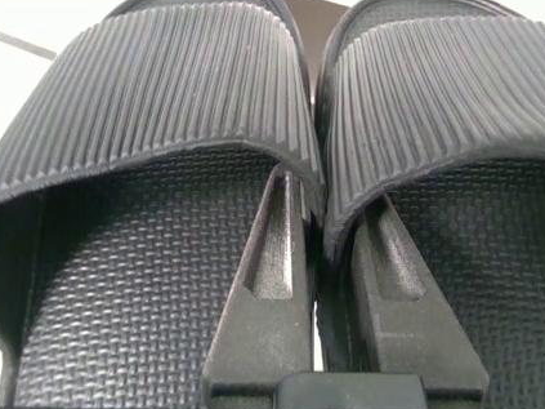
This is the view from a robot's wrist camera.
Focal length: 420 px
Query: Judge whether point (179,256) lies more than 0.06 meters away from the camera.
Result: Yes.
Query: What's the distance between point (31,247) and point (139,205) (m)? Digits only.
Result: 0.039
Query: Could you estimate how far point (156,310) is from the camera (m)? Digits only.
Result: 0.139
Query: How far is point (211,310) from me, looking through this camera (m)? Digits only.
Result: 0.136
Query: Find out if point (487,217) is farther than 0.06 meters from the camera
Result: Yes.
Query: Point (132,338) is how far from the camera (m)? Digits only.
Result: 0.136
Query: Compute the depth of point (31,247) in camera coordinates. Give it in m. Digits only.
Result: 0.149
Query: What's the camera's distance to point (139,205) (m)? Digits only.
Result: 0.155
